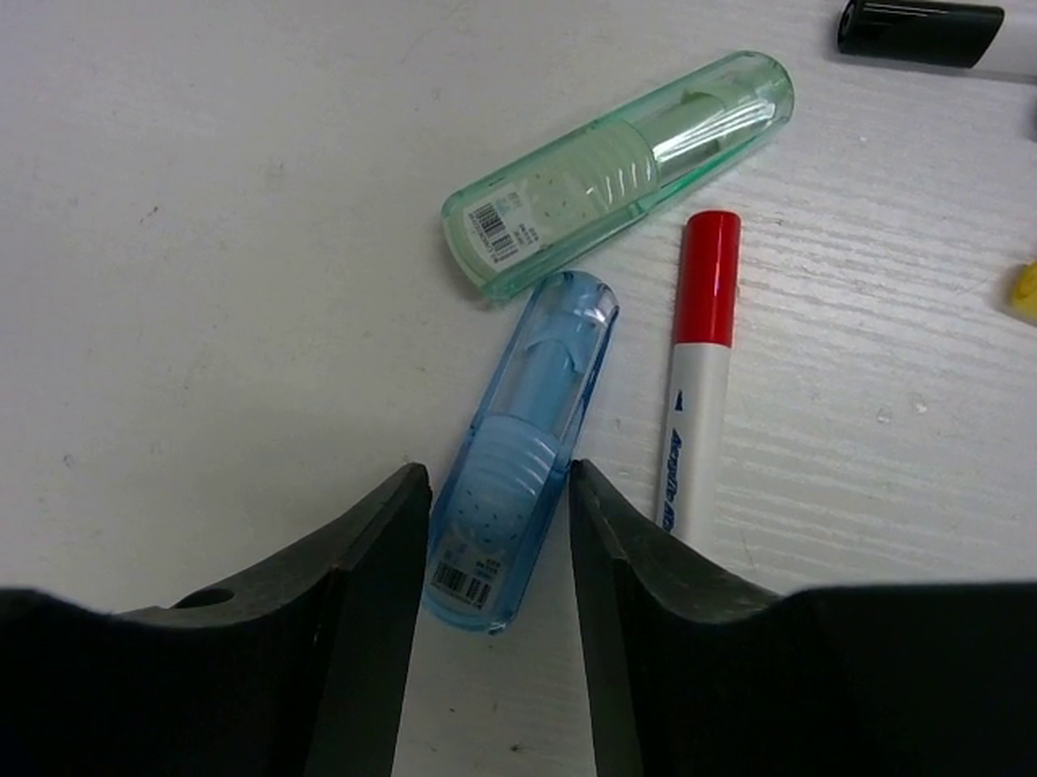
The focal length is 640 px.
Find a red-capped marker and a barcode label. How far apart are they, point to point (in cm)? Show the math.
Red-capped marker: at (704, 316), depth: about 14.7 cm
Barcode label: at (506, 235), depth: about 15.1 cm
Offset across the image: about 4.9 cm
Depth offset = 15.1 - 14.7 = 0.4 cm
Distance = sqrt(offset across the image^2 + depth offset^2) = sqrt(4.9^2 + 0.4^2) = 4.9 cm
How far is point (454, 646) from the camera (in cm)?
15.6
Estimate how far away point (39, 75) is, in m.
0.167
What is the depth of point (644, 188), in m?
0.151
